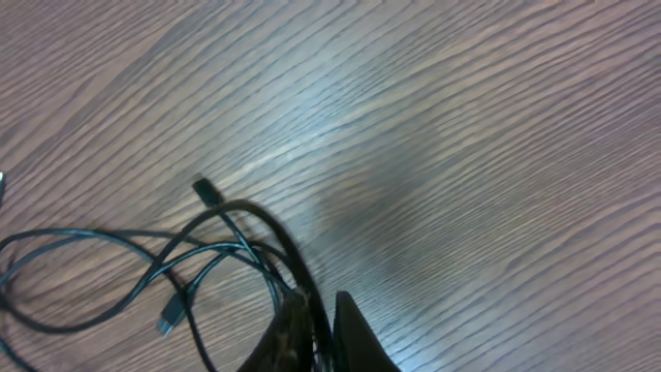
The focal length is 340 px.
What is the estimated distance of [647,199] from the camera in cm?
24.7

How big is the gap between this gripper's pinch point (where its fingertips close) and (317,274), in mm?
172

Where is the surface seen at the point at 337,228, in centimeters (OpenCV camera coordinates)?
(0.7, 3.4, 25.9)

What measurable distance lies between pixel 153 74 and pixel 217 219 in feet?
0.398

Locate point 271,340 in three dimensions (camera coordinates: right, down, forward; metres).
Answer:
(-0.012, 0.032, 0.068)

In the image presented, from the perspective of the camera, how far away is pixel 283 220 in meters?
0.260

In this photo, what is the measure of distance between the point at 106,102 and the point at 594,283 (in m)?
0.401

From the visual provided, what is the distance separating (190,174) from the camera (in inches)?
10.25

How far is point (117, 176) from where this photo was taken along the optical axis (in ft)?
0.862

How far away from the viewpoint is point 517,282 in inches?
10.09

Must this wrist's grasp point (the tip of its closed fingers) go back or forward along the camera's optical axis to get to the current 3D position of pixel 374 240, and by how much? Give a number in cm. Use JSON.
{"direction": "forward", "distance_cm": 16.4}

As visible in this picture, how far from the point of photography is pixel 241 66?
25.2 centimetres

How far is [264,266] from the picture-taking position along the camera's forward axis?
264 mm

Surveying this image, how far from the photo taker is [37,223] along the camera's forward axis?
269 millimetres

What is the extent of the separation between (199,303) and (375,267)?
0.472ft

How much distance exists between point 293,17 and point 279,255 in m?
0.181

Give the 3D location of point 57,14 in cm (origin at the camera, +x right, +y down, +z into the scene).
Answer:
(-20.7, -13.0, 25.4)

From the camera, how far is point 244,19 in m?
0.249

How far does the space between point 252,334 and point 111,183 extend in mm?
165

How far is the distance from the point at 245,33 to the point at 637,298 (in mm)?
358

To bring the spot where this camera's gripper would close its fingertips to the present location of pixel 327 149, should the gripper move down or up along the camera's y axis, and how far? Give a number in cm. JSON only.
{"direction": "up", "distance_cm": 6.1}

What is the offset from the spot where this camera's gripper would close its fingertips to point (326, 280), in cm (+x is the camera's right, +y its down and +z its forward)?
(-0.1, 4.1, 16.8)
